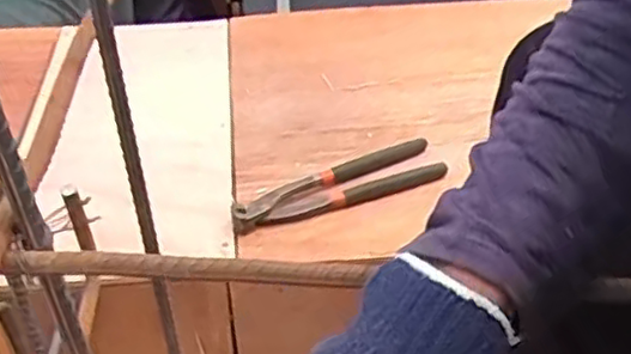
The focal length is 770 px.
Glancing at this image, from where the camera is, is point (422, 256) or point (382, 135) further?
point (382, 135)

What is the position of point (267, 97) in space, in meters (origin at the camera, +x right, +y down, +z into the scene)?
(-0.057, -0.096, 0.932)

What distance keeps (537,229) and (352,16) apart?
2.729 ft

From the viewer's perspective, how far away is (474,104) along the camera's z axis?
35.62 inches

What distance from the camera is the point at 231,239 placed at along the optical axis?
2.389 feet

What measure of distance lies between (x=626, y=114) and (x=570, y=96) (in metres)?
0.025

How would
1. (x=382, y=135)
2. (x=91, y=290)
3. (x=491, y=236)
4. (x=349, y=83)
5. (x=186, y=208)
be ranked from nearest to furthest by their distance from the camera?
(x=491, y=236) < (x=91, y=290) < (x=186, y=208) < (x=382, y=135) < (x=349, y=83)

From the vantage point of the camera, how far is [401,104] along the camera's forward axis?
36.08 inches

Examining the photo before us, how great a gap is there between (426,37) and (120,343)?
0.590m

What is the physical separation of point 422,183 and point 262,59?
328 millimetres

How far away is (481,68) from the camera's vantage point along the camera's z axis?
97.2 cm

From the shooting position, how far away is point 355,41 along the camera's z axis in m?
1.074

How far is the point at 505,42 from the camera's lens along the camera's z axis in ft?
3.342

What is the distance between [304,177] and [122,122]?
29.7 centimetres

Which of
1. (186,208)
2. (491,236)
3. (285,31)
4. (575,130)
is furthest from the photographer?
(285,31)

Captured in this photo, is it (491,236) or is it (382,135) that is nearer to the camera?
(491,236)

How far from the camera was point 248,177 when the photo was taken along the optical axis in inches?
31.49

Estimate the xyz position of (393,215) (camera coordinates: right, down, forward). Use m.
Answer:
(0.076, 0.038, 0.749)

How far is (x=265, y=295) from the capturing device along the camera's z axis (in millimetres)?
727

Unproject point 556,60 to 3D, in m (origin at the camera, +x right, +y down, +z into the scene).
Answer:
(0.111, -0.054, 0.353)

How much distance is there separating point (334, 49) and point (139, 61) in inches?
10.48

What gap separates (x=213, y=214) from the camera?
76.4 centimetres

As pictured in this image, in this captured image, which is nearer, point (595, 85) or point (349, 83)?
point (595, 85)
